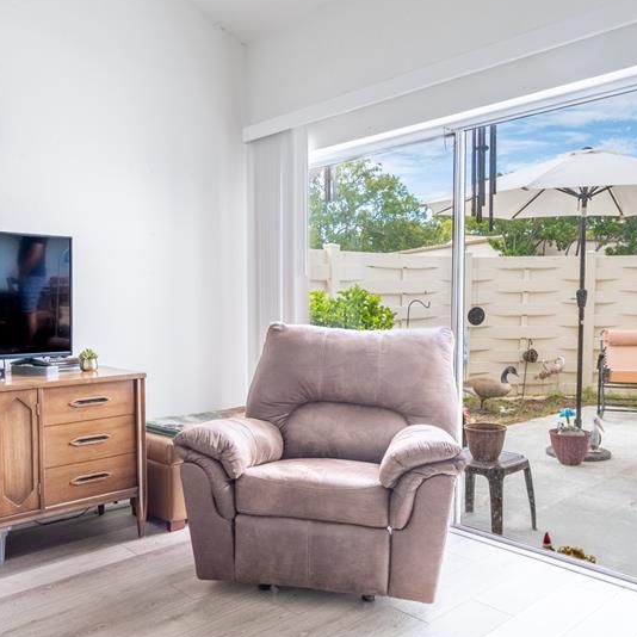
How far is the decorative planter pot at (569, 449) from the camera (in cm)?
277.7
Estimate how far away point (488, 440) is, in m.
2.930
